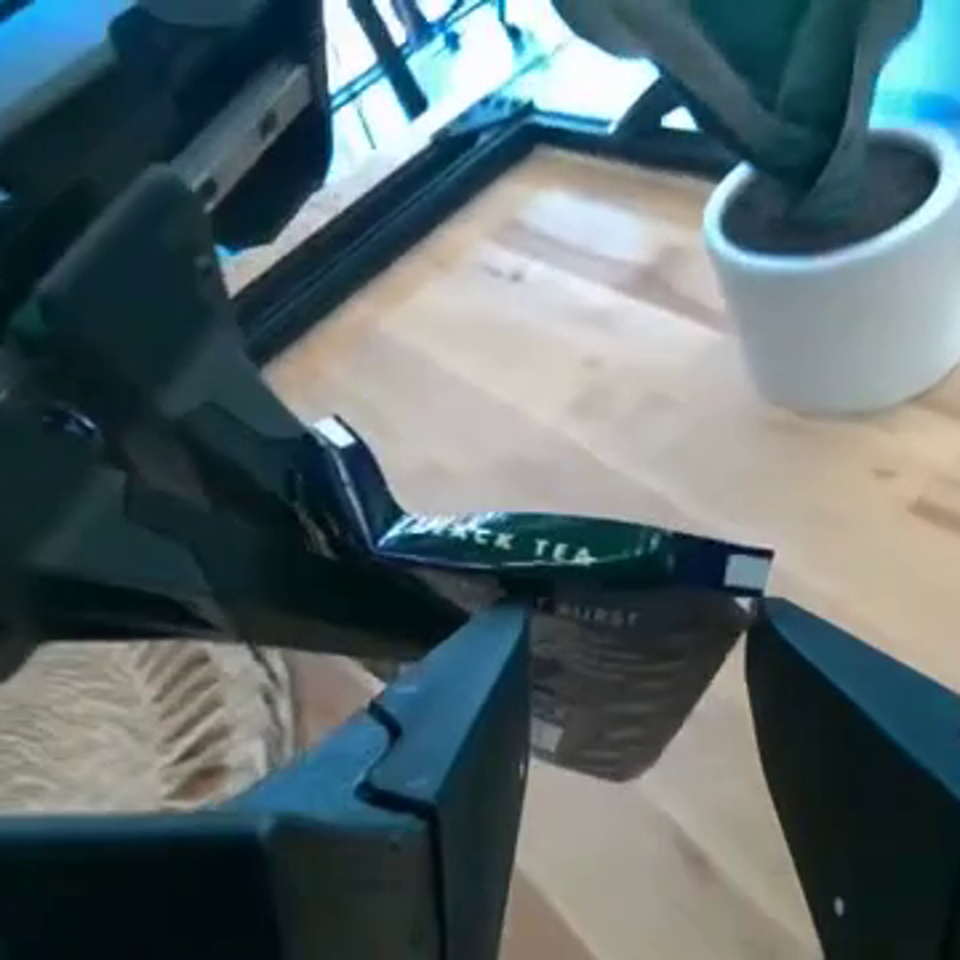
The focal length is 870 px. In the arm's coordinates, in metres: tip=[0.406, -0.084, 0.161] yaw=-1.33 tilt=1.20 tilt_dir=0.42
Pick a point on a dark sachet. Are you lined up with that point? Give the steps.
Dark sachet: pixel (596, 665)
Where the gripper would land if it went straight down: (658, 629)
Offset right in the image ≈ -0.013 m
Offset up in the image ≈ 0.003 m
Image right, in the arm's axes = (cos(yaw), sin(yaw)) = (cos(-1.33), sin(-1.33)) = (0.238, -0.971)
Image up, in the arm's axes = (-sin(yaw), cos(yaw)) = (0.971, 0.238)
Move = offset right × image right + offset up × image up = -0.013 × (0.238, -0.971) + 0.003 × (0.971, 0.238) = (0.000, 0.013) m
New position = tip + move = (0.406, -0.084) + (0.000, 0.013) = (0.406, -0.071) m
Distance to move = √(0.000² + 0.013²) = 0.013 m
Lined up (within 0.02 m)? 0.013 < 0.02, so yes
